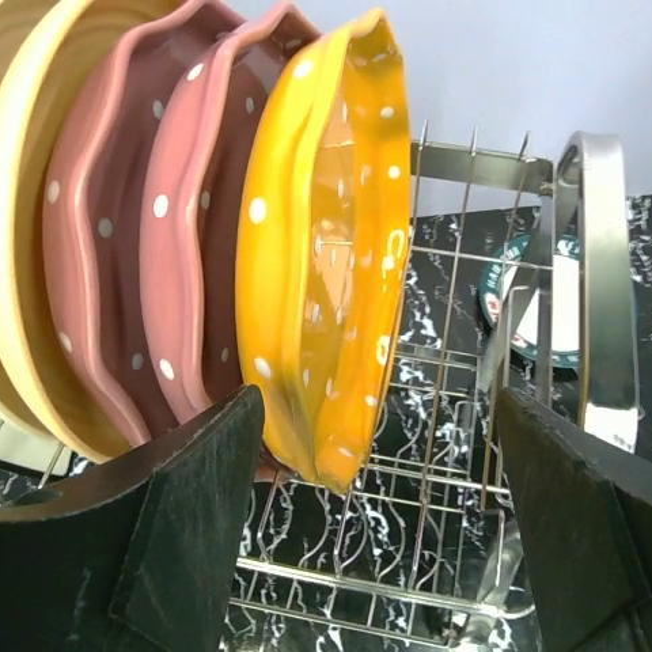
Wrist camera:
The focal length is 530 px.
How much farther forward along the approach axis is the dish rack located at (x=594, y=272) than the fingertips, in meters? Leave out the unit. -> 0.080
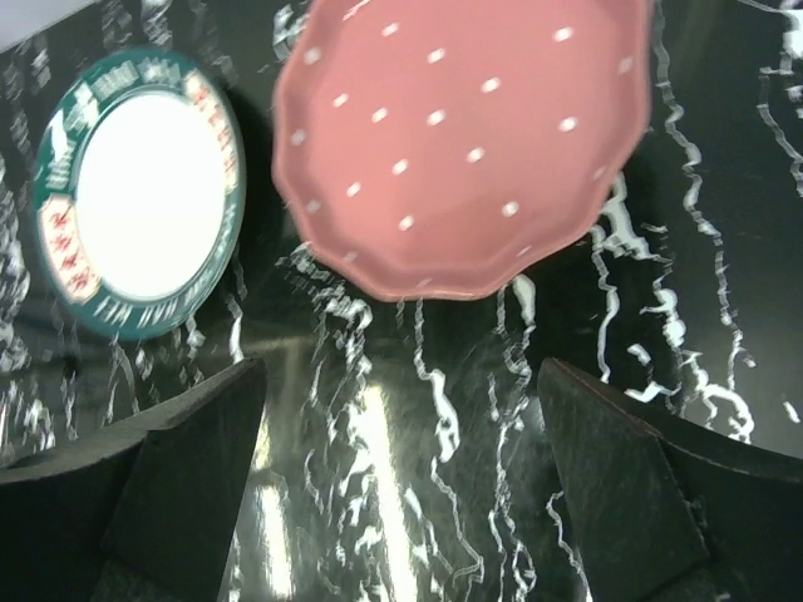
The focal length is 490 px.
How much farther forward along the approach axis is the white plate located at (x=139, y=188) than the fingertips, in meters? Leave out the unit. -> 0.218
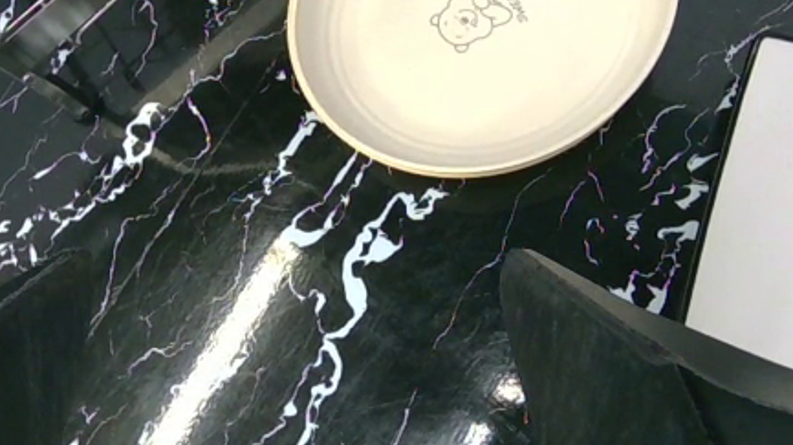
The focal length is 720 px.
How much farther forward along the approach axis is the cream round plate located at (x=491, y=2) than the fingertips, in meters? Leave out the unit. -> 0.242
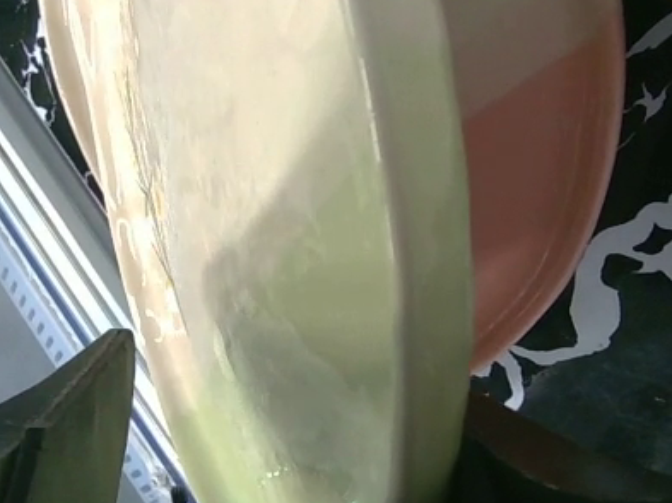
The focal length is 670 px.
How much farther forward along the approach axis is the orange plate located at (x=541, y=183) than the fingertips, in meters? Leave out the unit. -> 0.025
